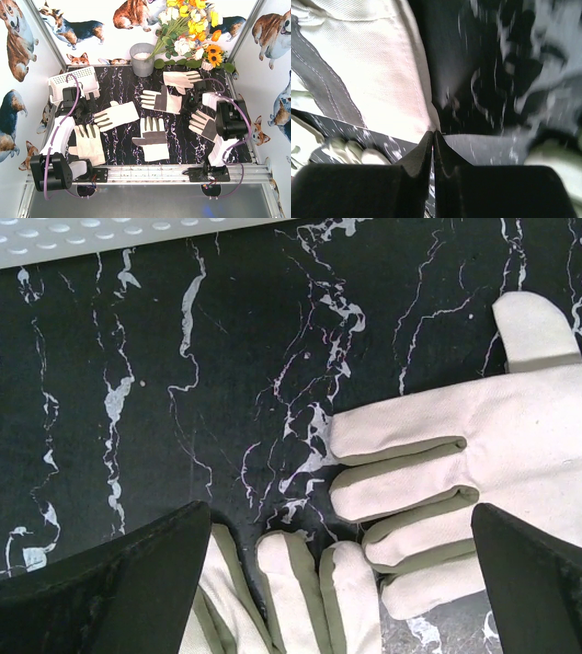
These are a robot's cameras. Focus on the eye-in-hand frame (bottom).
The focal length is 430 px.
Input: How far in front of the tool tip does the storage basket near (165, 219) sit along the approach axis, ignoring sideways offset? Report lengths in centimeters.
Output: approx. 15.2 centimetres
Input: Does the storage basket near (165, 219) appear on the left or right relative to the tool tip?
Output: left
